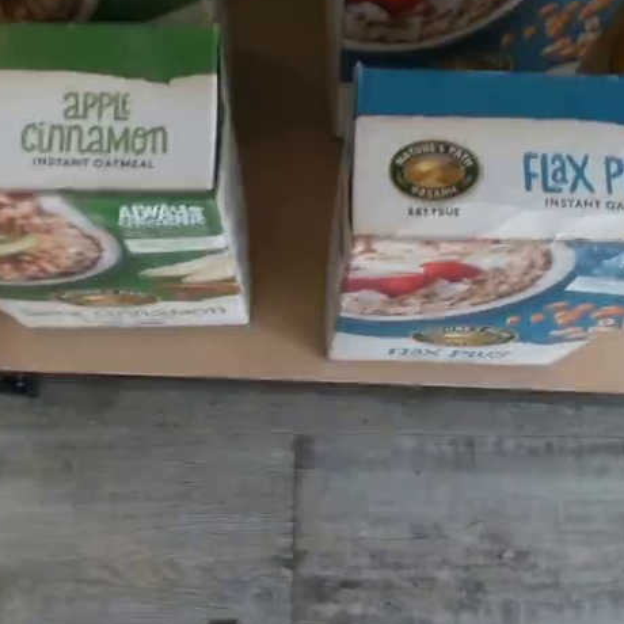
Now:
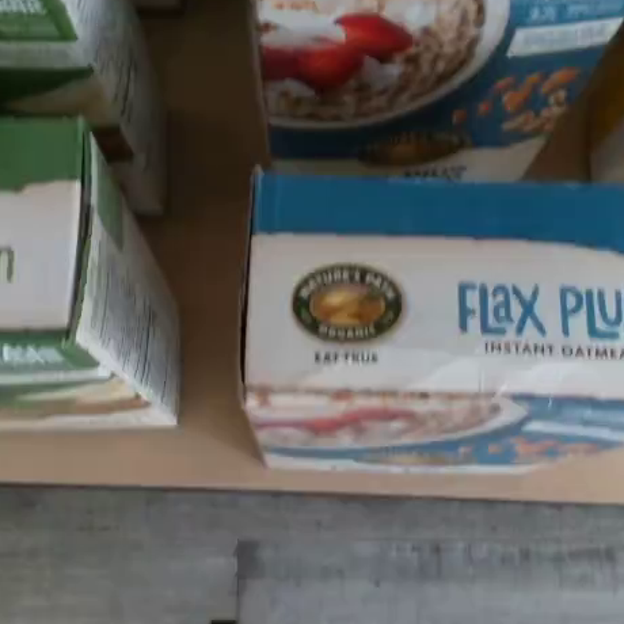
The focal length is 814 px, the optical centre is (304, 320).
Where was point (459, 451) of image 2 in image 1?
[506, 321]
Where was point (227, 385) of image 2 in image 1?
[291, 295]
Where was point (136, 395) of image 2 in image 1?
[233, 276]
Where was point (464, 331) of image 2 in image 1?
[528, 190]
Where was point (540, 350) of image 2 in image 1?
[589, 204]
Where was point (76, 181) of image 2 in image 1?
[213, 75]
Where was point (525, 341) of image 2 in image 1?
[577, 197]
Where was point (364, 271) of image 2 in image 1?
[447, 145]
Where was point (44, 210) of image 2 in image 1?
[189, 98]
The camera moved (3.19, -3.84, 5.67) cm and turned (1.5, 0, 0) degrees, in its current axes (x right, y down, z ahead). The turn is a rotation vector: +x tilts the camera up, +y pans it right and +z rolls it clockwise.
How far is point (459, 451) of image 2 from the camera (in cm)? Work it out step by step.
In image 1: (506, 321)
Lens distortion: small
With the camera's turn undone = (506, 321) rotated by (-1.5, 0, 0) degrees = (506, 342)
Parallax in y = 342 − 451 = -109 px
Pixels from centre = 342 − 320 = 22 px
Depth = (focal length × move down − pixels from centre × move ahead) / parallax = (814 × (-3.84) − 22 × 5.67) / (-109) = (-3125.76 − 124.74) / (-109) = -3250.5 / (-109) = 29.8 cm
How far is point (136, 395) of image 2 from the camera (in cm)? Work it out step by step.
In image 1: (233, 276)
Lens distortion: small
With the camera's turn undone = (233, 276) rotated by (-1.5, 0, 0) degrees = (233, 297)
Parallax in y = 297 − 395 = -98 px
Pixels from centre = 297 − 320 = -23 px
Depth = (focal length × move down − pixels from centre × move ahead) / parallax = (814 × (-3.84) − (-23) × 5.67) / (-98) = (-3125.76 − (-130.41)) / (-98) = -2995.35 / (-98) = 30.6 cm
